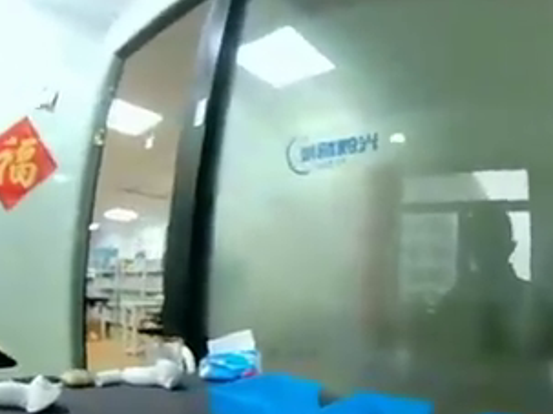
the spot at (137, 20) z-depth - 185.7 centimeters.
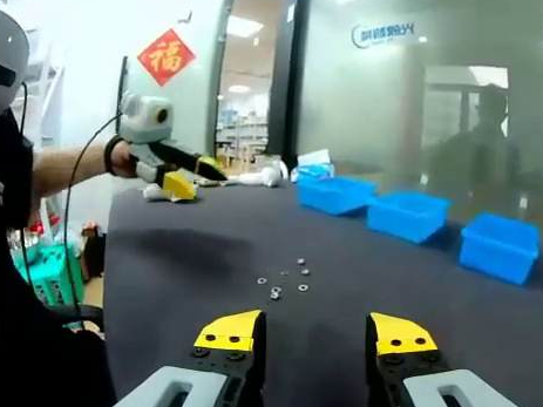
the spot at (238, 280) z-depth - 26.5 centimeters.
